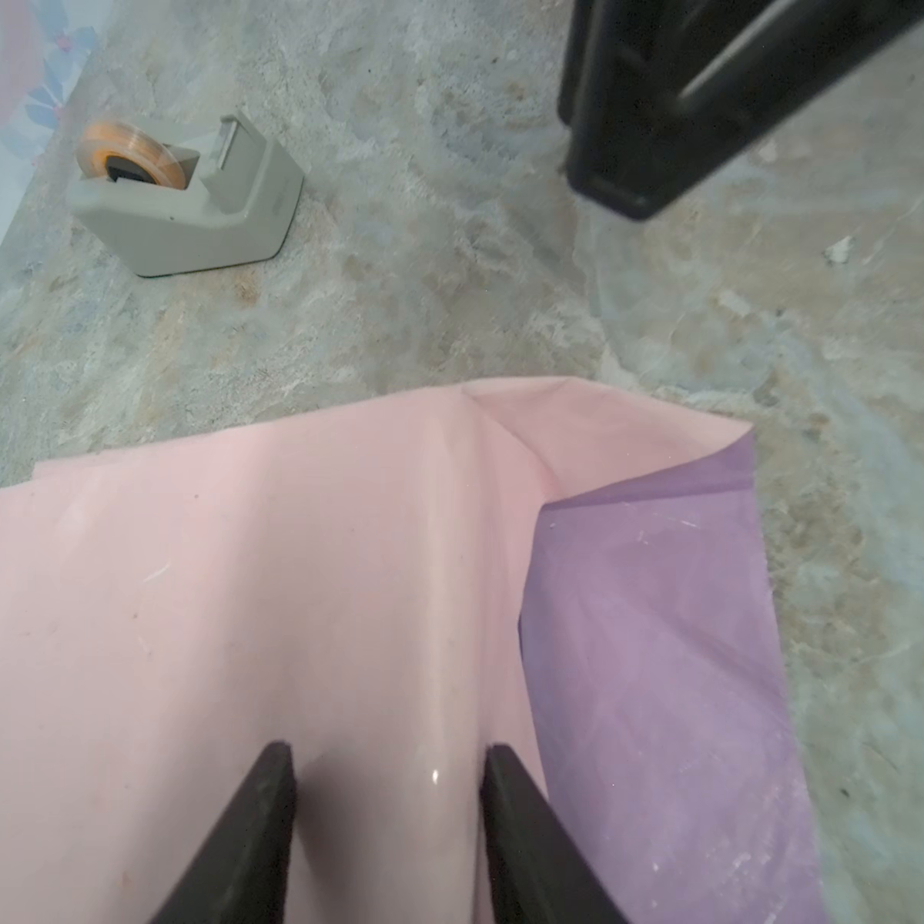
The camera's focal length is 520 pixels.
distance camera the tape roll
9.6 in.
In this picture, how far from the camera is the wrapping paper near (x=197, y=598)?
4.5 in.
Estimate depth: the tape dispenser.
9.6 in.
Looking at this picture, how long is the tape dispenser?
4.7 in.
